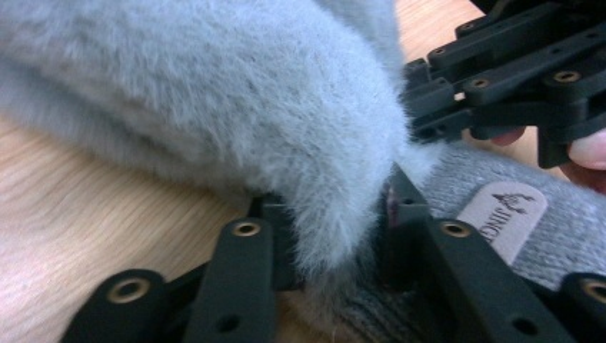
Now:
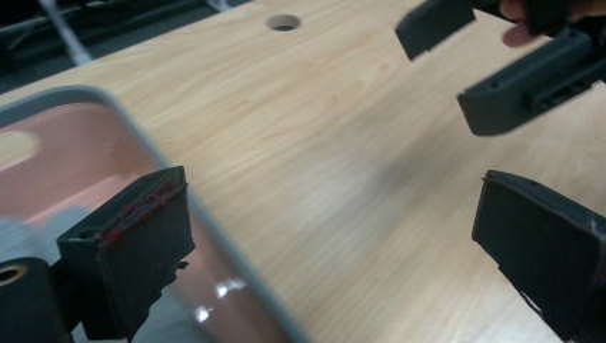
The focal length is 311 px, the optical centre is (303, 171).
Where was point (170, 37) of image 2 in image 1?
out of view
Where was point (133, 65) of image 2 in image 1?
out of view
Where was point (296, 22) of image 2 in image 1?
out of view
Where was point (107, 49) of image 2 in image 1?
out of view
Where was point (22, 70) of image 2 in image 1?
out of view
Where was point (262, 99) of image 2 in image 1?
out of view
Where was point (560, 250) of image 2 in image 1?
on the gripper
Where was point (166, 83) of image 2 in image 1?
out of view
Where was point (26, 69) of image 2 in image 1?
out of view
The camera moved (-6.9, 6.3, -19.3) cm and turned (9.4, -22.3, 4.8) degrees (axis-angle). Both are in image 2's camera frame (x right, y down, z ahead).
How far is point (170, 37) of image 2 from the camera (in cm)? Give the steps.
Same point in image 1: out of view, so can't triangulate
Depth ≈ 41.9 cm
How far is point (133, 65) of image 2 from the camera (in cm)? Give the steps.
Same point in image 1: out of view, so can't triangulate
Depth ≈ 37.7 cm
